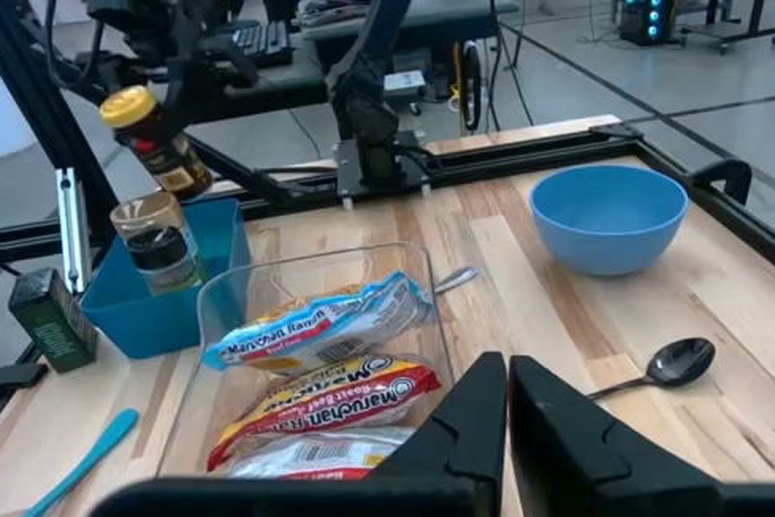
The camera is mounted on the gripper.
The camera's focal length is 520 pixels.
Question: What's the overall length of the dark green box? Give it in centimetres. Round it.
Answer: Somewhere around 10 centimeters.

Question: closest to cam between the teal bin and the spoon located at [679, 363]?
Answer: The spoon sits closer.

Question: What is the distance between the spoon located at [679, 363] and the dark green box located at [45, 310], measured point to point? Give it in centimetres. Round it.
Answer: Roughly 53 centimeters.

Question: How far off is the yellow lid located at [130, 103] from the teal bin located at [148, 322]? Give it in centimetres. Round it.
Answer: Estimated: 20 centimeters.

